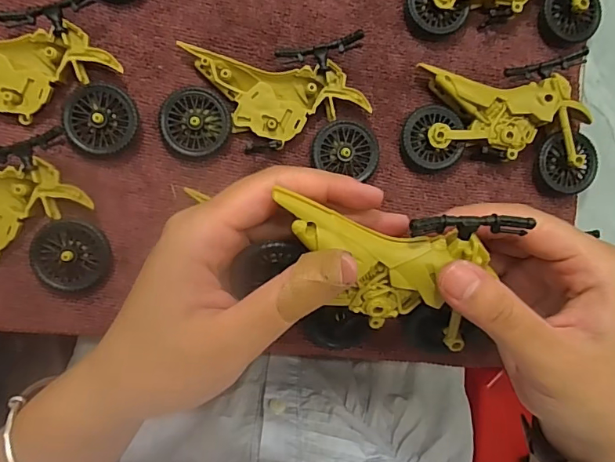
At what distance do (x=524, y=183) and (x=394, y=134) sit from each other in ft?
0.29

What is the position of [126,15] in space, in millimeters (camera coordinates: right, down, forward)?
(-98, -117, 254)

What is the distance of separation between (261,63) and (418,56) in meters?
0.09

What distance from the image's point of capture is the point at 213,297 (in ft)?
0.56

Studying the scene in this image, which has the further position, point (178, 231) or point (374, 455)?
point (374, 455)

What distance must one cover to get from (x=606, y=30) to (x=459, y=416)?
1.091 ft

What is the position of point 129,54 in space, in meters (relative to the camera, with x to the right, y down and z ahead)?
(-0.096, -0.096, 0.254)

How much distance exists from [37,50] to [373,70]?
18.0 cm

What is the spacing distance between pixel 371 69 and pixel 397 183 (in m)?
0.07

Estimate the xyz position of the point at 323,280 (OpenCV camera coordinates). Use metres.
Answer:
(0.006, 0.017, 0.162)

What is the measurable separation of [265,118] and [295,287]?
0.13m

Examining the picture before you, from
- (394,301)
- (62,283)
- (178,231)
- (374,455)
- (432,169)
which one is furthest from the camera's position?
(374,455)

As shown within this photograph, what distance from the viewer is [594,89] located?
298 millimetres

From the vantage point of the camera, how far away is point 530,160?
28.1cm

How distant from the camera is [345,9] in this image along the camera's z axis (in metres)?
0.27

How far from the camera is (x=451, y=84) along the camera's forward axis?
259 mm

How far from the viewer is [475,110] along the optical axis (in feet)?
0.86

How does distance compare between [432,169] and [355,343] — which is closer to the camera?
[432,169]

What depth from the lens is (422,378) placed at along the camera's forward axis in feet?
1.38

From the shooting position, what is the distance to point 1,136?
9.77 inches

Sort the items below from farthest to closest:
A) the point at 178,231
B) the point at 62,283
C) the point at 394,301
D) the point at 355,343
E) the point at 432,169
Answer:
the point at 355,343
the point at 432,169
the point at 62,283
the point at 394,301
the point at 178,231

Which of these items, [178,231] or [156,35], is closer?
[178,231]

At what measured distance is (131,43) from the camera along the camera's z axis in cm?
25.4
